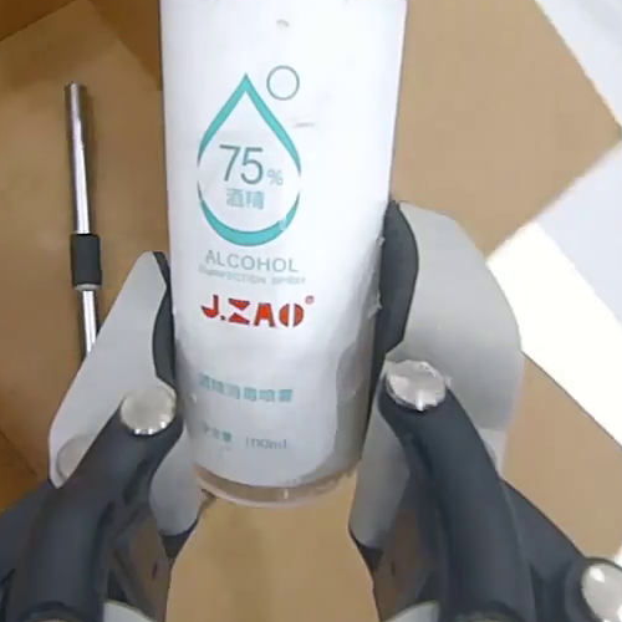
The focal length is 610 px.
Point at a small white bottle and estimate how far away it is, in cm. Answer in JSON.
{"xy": [280, 4], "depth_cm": 9.0}
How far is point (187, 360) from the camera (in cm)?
11.1
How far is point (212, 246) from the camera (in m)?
0.10
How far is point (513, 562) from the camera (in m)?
0.07
